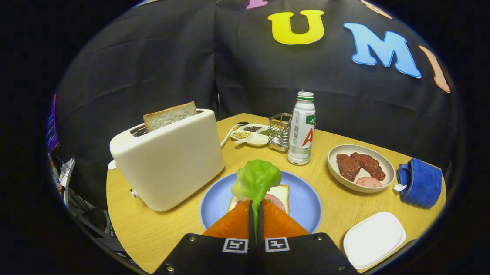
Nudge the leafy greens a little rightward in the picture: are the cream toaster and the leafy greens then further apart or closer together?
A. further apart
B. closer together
A
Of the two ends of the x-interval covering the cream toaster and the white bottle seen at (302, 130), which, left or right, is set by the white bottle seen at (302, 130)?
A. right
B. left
A
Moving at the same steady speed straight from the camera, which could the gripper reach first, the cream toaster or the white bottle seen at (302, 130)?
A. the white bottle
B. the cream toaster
B
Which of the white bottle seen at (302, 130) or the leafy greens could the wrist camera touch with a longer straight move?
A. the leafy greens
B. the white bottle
B
